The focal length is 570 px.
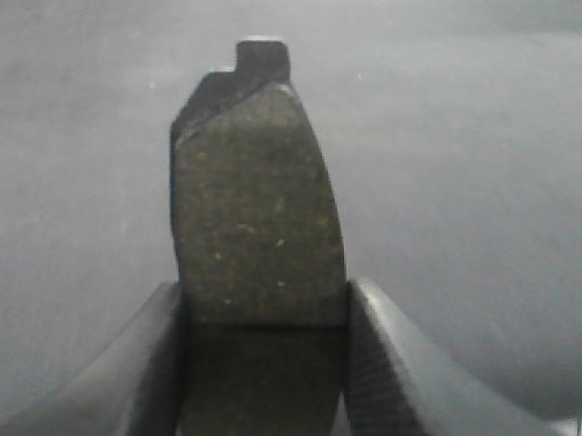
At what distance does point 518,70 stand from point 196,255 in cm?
79.2

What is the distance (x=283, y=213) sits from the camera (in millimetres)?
113

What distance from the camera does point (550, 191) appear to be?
579 mm

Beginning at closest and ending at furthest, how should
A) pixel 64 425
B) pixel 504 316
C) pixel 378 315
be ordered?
pixel 64 425 → pixel 378 315 → pixel 504 316

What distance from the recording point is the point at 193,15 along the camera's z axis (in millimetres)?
889

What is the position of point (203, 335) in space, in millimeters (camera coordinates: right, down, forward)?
(-18, 24, 116)

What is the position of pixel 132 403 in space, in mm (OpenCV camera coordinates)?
(-22, 25, 80)

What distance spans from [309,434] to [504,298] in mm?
380

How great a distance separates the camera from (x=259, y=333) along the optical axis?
0.383 feet

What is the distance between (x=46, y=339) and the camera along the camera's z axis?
0.417m

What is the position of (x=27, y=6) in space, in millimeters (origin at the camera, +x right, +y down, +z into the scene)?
(-422, -338, 875)

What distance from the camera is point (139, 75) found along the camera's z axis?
0.719 meters

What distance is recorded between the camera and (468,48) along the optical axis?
849mm

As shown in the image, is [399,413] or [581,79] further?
[581,79]

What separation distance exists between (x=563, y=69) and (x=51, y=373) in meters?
0.758

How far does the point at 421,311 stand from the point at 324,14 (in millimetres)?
632

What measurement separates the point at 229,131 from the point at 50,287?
15.46 inches

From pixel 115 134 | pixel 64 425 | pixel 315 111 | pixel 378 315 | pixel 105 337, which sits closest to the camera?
pixel 64 425

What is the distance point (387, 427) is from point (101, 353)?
0.154 feet

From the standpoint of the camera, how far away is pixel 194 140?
0.109 m

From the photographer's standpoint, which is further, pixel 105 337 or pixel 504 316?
pixel 504 316

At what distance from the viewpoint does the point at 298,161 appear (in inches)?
4.37
